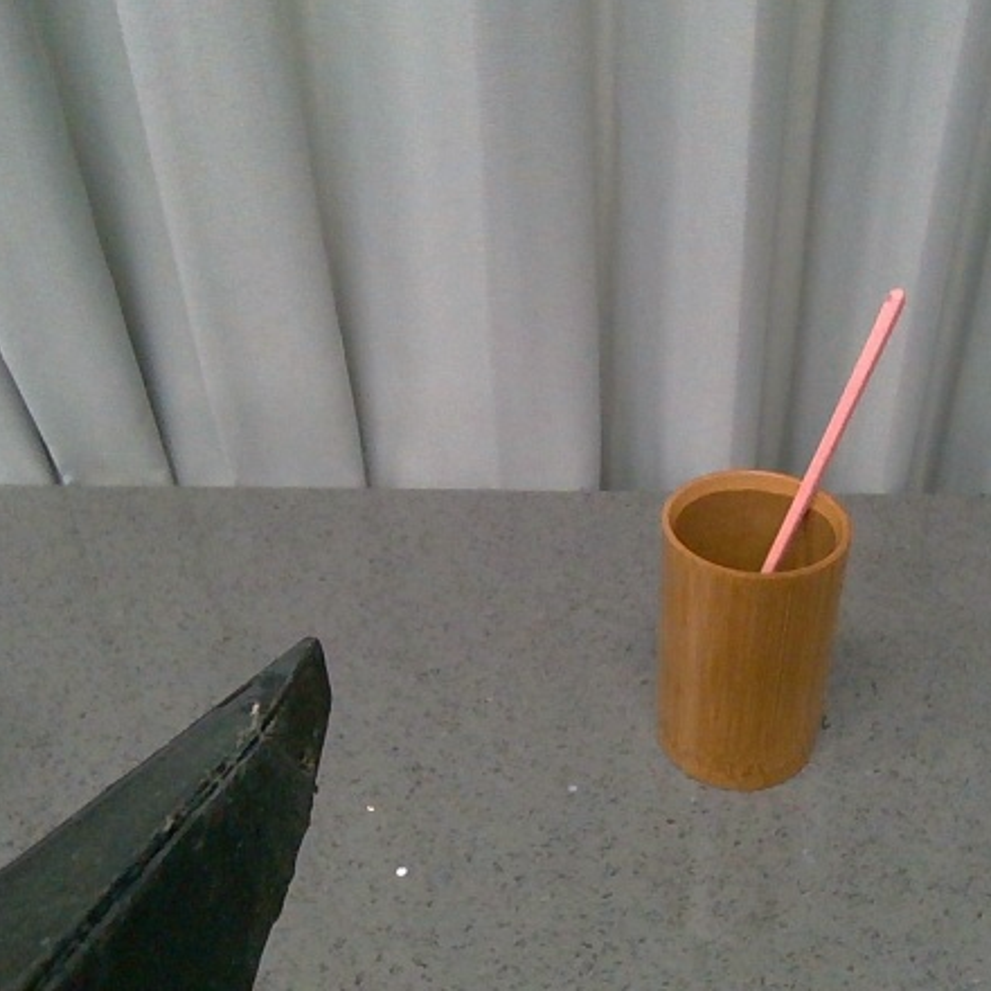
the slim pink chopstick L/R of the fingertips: Right
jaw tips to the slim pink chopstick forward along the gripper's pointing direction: 300 mm
